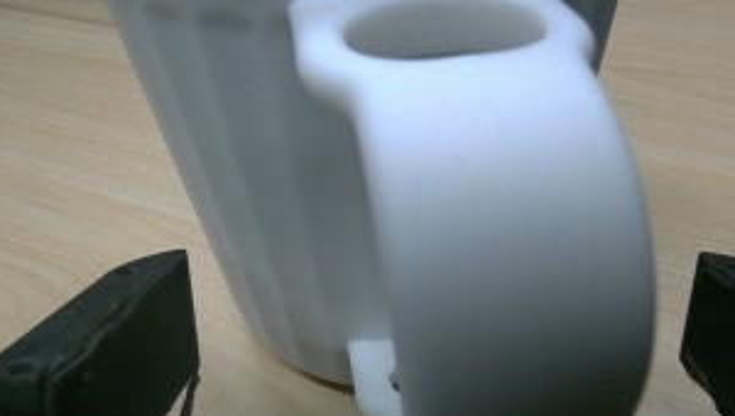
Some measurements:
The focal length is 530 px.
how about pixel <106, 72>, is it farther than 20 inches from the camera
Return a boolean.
false
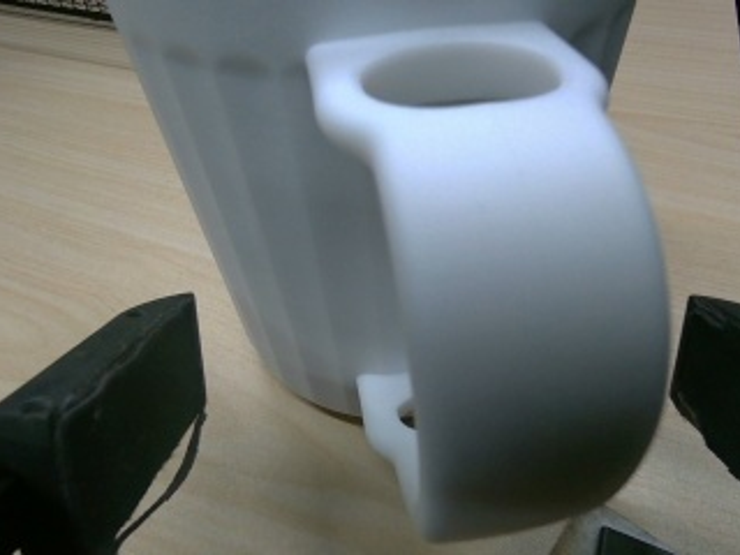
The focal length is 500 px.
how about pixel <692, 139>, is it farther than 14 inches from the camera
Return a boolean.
false
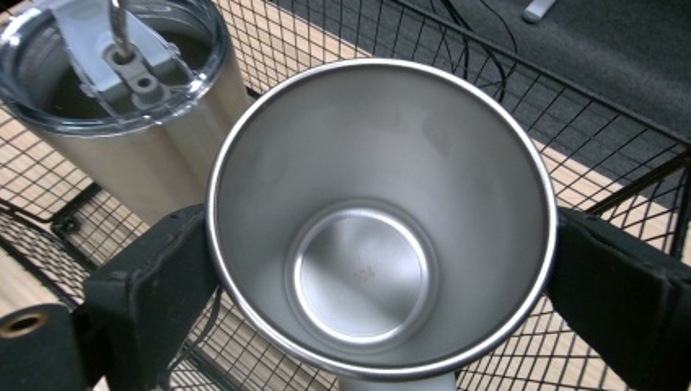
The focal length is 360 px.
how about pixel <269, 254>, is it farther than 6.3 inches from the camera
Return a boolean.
false
